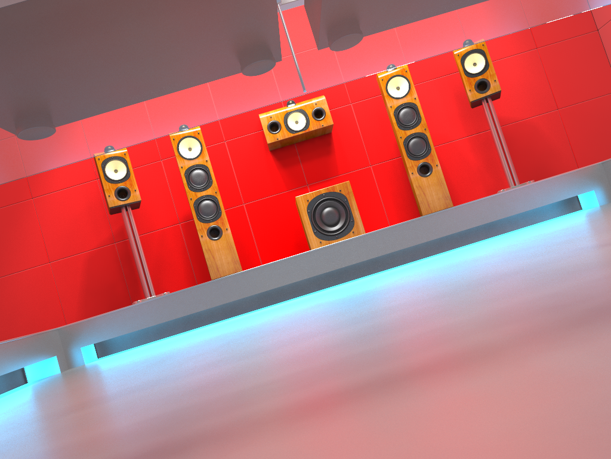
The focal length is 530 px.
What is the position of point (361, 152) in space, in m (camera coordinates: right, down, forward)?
(0.42, -0.58, 4.00)

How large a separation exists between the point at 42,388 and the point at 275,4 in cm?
218

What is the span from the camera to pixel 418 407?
0.53 m

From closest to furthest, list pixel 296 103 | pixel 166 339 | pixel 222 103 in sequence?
1. pixel 222 103
2. pixel 166 339
3. pixel 296 103

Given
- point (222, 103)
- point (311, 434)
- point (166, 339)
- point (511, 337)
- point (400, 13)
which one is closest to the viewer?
point (311, 434)

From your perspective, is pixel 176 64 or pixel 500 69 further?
pixel 500 69

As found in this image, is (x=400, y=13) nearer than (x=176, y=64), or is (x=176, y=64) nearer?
(x=176, y=64)

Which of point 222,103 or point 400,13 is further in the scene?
point 222,103

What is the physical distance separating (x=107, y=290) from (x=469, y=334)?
357cm

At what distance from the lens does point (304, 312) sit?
207cm

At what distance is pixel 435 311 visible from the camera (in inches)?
43.7

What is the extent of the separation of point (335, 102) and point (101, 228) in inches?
78.5

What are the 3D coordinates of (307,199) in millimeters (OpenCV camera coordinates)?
(13, -187, 3347)

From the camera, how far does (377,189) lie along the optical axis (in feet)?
13.1

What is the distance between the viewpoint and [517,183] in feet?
11.4

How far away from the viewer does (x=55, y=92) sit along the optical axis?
68cm

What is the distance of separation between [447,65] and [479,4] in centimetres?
347

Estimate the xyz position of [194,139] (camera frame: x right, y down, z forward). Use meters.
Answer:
(-0.73, -0.59, 3.45)

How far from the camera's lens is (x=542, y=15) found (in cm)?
96

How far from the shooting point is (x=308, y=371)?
884mm

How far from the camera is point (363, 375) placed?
29.0 inches

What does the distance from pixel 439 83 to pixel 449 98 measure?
13 centimetres

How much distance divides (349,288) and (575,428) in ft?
7.54
